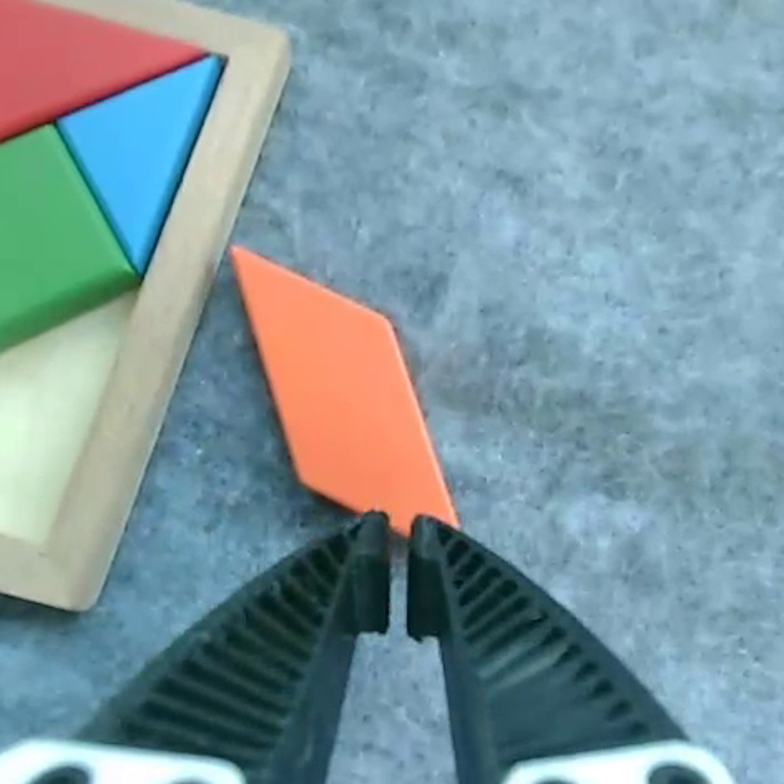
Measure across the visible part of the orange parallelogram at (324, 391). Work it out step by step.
Actual size ≈ 2.5 cm
Opposite edges: (275, 409), (406, 364)
Apparent size = √((406 − 275)² + (409 − 364)²) = 139 px
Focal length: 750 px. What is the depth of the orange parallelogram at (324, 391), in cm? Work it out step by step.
Depth = focal length × actual size ÷ apparent size = 750 × 2.5 ÷ 139 = 13.5 cm
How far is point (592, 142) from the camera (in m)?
0.167
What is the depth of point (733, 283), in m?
0.162
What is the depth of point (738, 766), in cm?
14.0
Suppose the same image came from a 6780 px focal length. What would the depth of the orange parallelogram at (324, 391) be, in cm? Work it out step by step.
Depth = focal length × actual size ÷ apparent size = 6780 × 2.5 ÷ 139 = 121.9 cm
